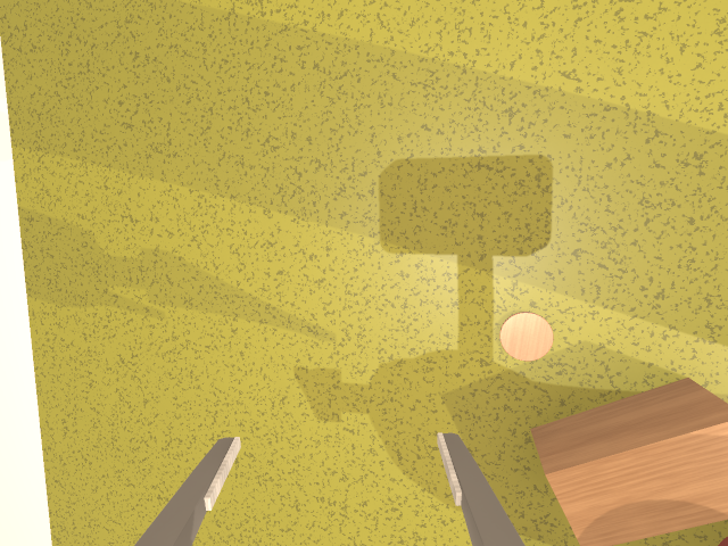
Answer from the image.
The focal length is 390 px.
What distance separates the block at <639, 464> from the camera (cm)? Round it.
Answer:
14cm
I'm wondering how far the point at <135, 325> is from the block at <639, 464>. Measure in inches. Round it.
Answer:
10in
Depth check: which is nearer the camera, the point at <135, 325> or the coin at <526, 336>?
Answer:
the coin at <526, 336>
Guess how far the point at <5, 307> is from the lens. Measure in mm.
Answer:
1191mm
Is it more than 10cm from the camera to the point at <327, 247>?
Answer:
yes
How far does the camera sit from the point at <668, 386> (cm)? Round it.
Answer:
16cm
